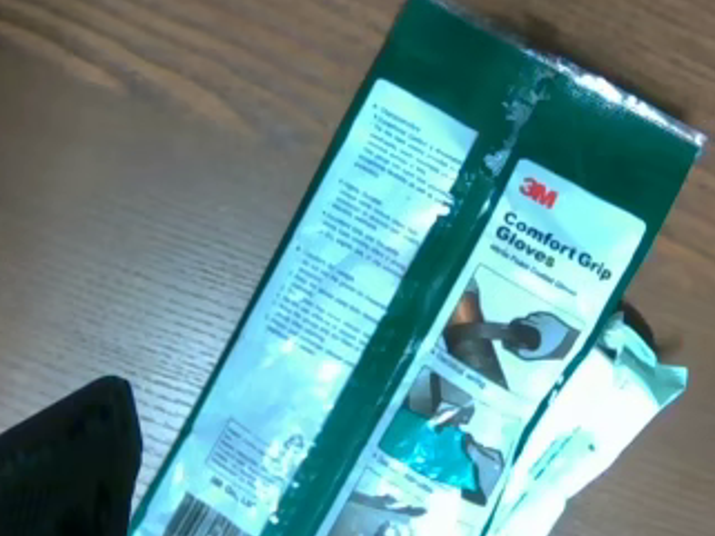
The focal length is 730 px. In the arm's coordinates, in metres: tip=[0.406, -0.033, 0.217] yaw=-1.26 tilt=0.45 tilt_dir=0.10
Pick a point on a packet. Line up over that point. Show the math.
Packet: at (502, 174)
Spot straight below the gripper: (381, 235)
Offset right in the picture ≈ 0.049 m
Offset up in the picture ≈ 0.026 m
Picture right, in the arm's axes = (cos(yaw), sin(yaw)) = (cos(-1.26), sin(-1.26)) = (0.306, -0.952)
Picture up, in the arm's axes = (-sin(yaw), cos(yaw)) = (0.952, 0.306)
Move = offset right × picture right + offset up × picture up = 0.049 × (0.306, -0.952) + 0.026 × (0.952, 0.306) = (0.040, -0.039) m
New position = tip + move = (0.406, -0.033) + (0.040, -0.039) = (0.446, -0.072) m
Length of the move = √(0.040² + (-0.039)²) = 0.056 m
Lined up before moving (within 0.02 m)? 0.056 ≥ 0.02, so no
